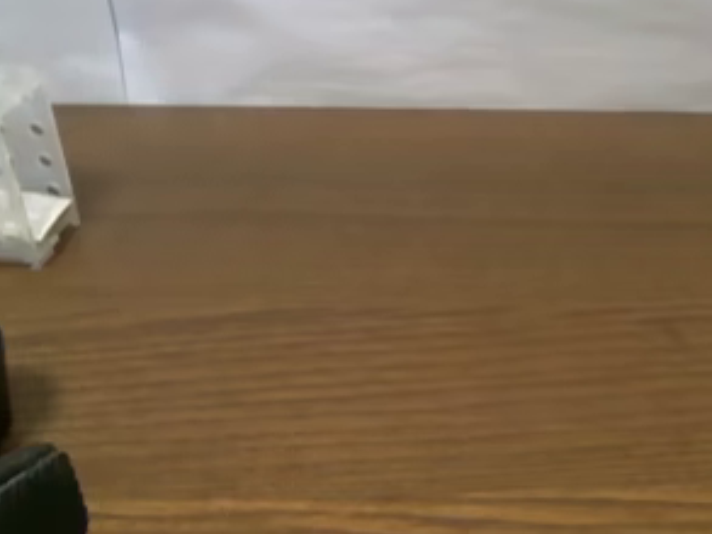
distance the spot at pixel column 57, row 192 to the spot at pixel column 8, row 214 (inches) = 1.2
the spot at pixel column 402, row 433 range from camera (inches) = 13.5
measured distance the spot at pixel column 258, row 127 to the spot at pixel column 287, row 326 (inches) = 9.4
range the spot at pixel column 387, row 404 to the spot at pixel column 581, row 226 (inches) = 7.5
